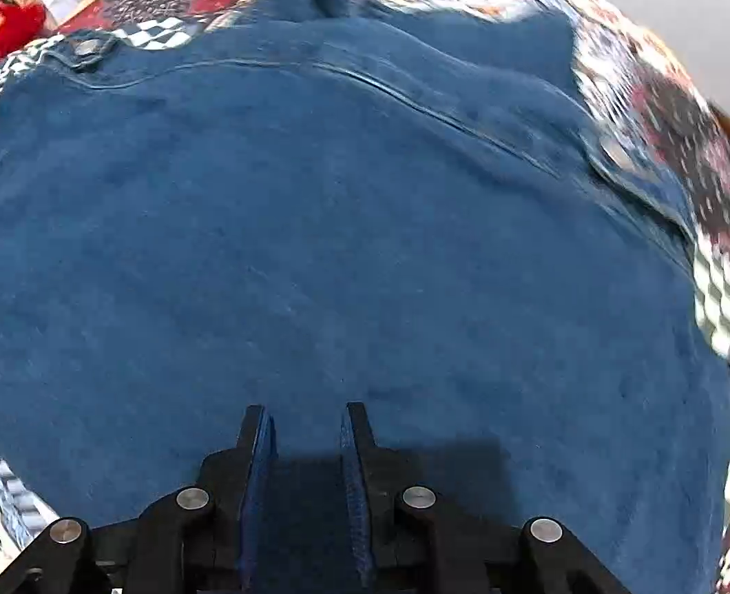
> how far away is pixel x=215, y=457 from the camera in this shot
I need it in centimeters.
Around 8.8 cm
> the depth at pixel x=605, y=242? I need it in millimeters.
Around 155 mm
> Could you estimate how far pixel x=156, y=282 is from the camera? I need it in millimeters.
Around 141 mm
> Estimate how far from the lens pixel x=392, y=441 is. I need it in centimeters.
Around 12.5 cm
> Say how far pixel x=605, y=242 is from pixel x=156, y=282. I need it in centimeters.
Around 17.7 cm
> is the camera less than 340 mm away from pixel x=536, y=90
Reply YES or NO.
YES
